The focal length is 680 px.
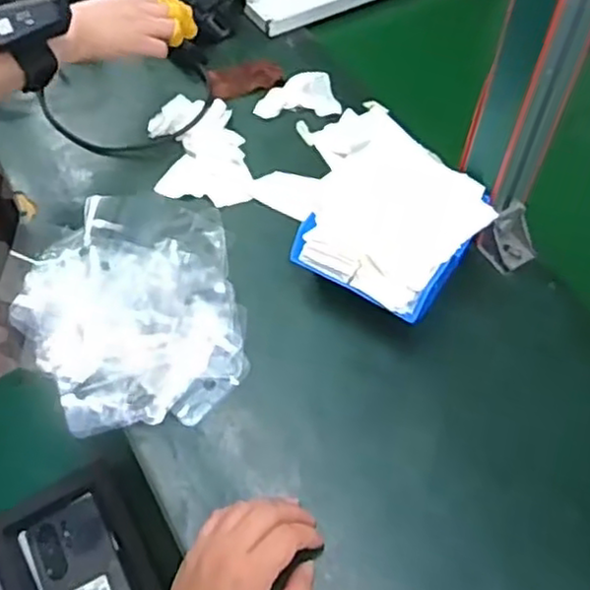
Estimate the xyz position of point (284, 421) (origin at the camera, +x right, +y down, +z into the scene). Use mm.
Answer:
(-9, 102, 550)

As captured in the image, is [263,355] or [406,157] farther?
[406,157]

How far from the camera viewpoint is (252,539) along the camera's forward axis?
445mm

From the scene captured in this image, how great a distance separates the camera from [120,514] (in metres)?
0.72

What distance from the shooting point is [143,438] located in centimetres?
52.2

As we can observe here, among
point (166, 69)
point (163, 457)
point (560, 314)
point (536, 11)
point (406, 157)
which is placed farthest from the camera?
point (166, 69)

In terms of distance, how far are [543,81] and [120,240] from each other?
0.36 m

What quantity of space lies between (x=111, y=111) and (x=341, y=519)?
20.10 inches

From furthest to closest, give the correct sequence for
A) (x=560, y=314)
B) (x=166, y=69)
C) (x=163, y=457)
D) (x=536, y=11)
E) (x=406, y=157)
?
(x=166, y=69), (x=406, y=157), (x=560, y=314), (x=163, y=457), (x=536, y=11)

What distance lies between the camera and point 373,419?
21.52 inches

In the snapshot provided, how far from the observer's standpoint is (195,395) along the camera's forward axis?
548 millimetres

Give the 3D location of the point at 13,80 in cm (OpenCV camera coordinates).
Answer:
(-24.7, -18.9, 59.9)

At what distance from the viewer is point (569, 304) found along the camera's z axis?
58.4 centimetres

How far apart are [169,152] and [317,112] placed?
16.4 centimetres

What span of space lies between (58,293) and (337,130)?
1.079 feet

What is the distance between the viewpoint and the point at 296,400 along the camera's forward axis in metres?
0.57

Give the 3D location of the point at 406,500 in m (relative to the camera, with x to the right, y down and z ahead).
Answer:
(0.082, 0.152, 0.504)

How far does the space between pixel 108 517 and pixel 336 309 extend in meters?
0.34

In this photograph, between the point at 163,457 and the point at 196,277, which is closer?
the point at 163,457

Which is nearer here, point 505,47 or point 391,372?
point 505,47

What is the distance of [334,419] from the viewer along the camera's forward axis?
55.3cm

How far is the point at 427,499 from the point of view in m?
0.50

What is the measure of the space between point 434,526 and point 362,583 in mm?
66
